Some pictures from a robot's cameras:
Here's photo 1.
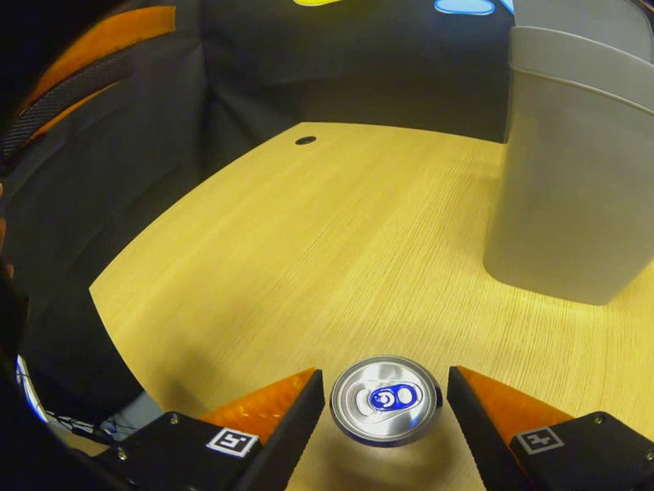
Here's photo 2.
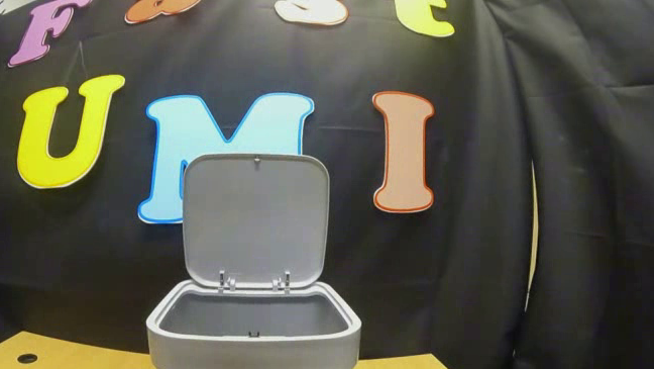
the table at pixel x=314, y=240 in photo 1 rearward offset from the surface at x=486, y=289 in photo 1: 10.4cm
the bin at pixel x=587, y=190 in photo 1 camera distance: 12.3cm
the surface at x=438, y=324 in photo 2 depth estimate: 70.1cm
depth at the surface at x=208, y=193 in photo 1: 50.5cm
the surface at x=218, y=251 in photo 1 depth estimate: 37.1cm
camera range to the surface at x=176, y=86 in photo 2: 60.6cm
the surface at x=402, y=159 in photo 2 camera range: 67.7cm
